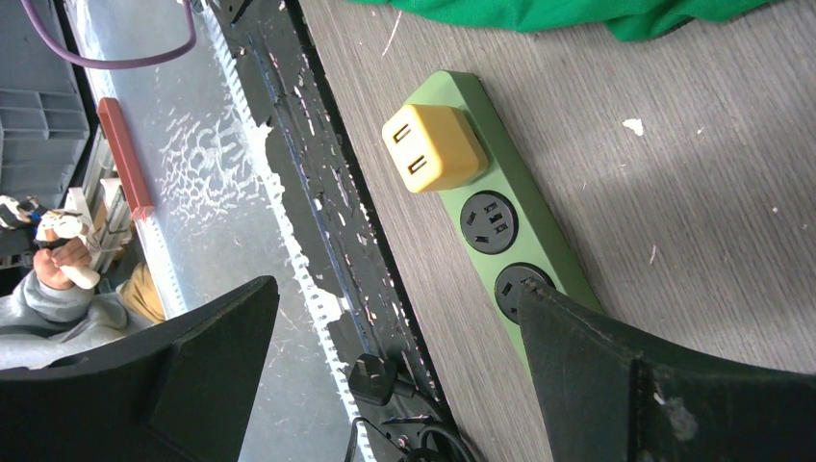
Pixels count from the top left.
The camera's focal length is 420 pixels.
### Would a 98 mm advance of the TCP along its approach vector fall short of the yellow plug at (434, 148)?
No.

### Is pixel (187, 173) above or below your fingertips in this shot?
Above.

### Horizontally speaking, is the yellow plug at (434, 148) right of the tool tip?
Yes.

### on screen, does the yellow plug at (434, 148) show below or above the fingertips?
Above.

